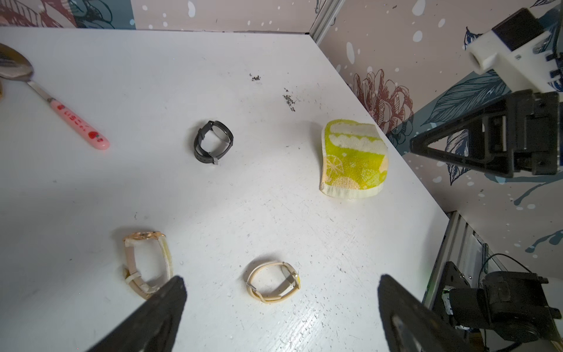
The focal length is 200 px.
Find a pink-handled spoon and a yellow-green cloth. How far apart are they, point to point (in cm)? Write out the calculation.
Pink-handled spoon: pixel (61, 112), depth: about 24.8 cm
Yellow-green cloth: pixel (353, 158), depth: about 37.9 cm
Difference in the image plane: about 41.8 cm
Depth difference = 37.9 - 24.8 = 13.1 cm
Total distance = sqrt(difference in the image plane^2 + depth difference^2) = sqrt(41.8^2 + 13.1^2) = 43.8 cm
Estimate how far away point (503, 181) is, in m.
0.511
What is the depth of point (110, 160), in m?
0.258
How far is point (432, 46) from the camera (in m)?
0.511
